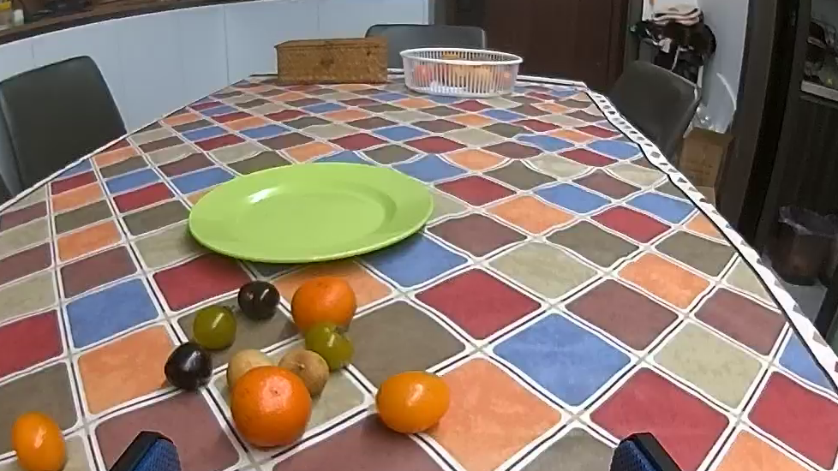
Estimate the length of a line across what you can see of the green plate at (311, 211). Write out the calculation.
Actual size ≈ 21.7 cm
Opposite edges: (188, 213), (433, 213)
Size in pixels = 433 - 188 = 245 px
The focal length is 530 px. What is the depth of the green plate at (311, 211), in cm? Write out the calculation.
Depth = focal length · actual size / size in pixels = 530 · 21.7 / 245 = 46.9 cm
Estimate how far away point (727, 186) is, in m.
1.803
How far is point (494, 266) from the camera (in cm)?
40.5
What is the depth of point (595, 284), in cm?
38.3
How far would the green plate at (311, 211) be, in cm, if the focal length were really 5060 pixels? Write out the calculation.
Depth = focal length · actual size / size in pixels = 5060 · 21.7 / 245 = 448.2 cm
